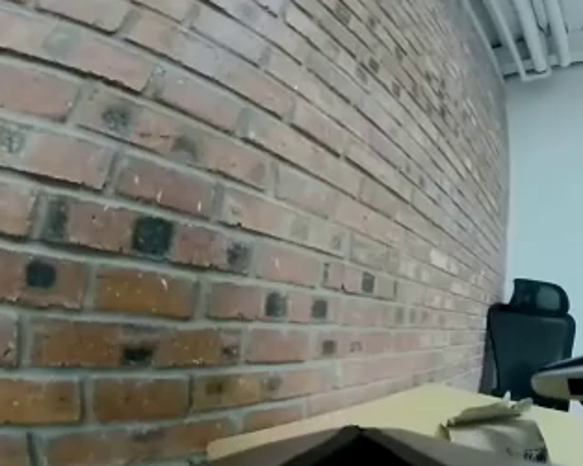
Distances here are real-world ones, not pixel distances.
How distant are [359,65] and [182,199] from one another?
0.456 meters

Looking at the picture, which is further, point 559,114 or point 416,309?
point 559,114

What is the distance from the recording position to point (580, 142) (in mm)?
1186

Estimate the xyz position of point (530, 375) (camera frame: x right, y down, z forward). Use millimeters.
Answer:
(1079, 622, 864)

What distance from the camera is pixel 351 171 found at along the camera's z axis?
51.3 cm

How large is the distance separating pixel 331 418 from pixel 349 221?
351 millimetres

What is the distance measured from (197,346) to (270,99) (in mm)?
351

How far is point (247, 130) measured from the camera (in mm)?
391

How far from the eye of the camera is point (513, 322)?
3.299 ft

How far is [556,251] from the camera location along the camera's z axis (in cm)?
115.7

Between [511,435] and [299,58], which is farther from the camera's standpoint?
[299,58]

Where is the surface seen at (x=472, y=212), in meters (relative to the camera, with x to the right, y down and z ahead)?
(0.677, -0.105, 0.934)

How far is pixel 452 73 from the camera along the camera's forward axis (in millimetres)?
904

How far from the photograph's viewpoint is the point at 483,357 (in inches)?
40.55

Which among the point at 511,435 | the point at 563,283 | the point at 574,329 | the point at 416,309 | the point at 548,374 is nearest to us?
the point at 548,374

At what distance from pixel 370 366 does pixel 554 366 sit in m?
0.356

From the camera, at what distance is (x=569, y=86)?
1.294 metres

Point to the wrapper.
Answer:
[494, 426]
